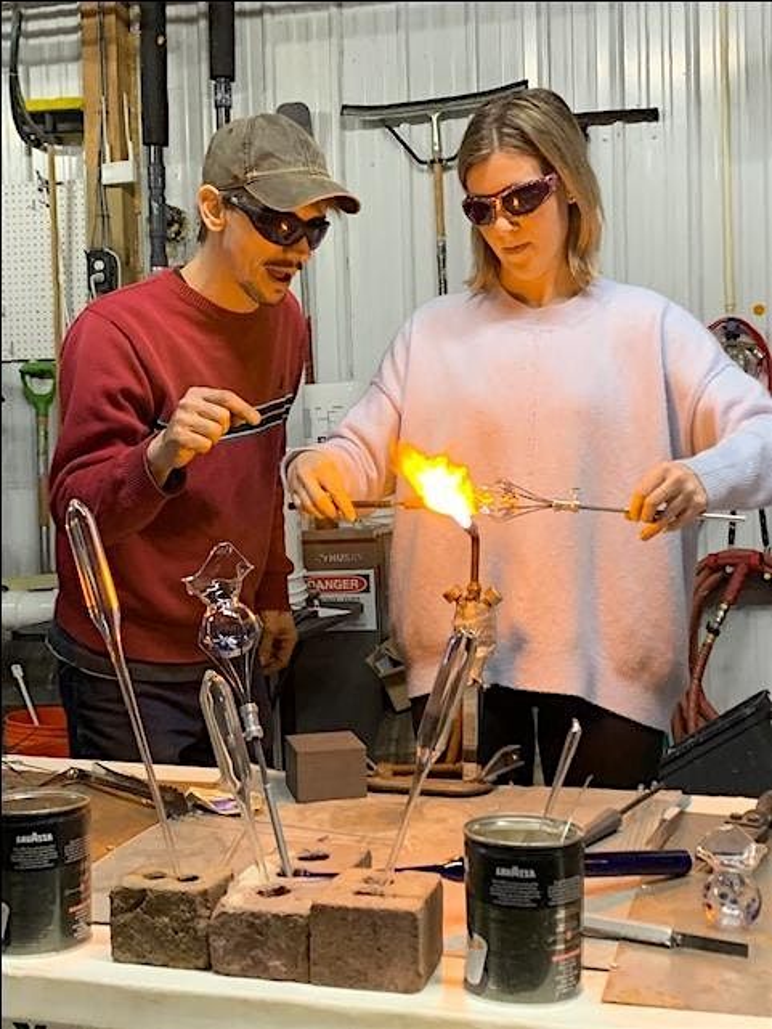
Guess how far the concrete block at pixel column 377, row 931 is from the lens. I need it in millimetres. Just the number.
1708
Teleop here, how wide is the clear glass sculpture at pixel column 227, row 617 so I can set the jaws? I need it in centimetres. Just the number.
5.8
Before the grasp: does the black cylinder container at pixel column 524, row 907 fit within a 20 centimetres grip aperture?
yes
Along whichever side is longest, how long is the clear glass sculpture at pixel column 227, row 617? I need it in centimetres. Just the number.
17.3
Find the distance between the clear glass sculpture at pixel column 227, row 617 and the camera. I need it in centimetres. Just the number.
215.3
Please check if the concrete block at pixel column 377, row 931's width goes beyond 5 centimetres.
yes
